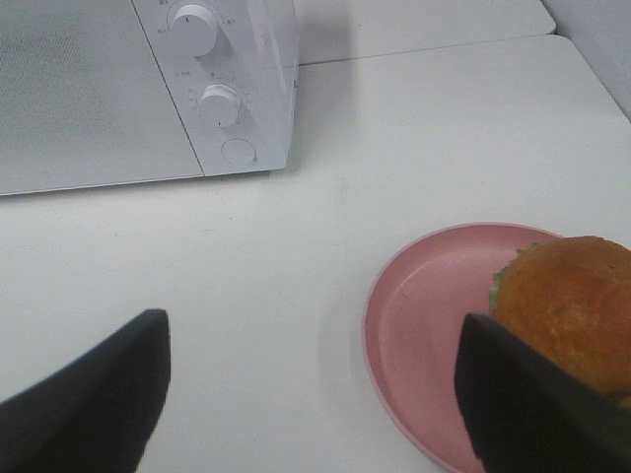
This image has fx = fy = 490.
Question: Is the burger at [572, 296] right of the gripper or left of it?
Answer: right

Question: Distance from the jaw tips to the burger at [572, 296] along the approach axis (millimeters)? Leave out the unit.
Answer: 119

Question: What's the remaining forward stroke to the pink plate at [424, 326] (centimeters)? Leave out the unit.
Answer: 22.5

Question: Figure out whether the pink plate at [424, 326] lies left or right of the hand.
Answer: right

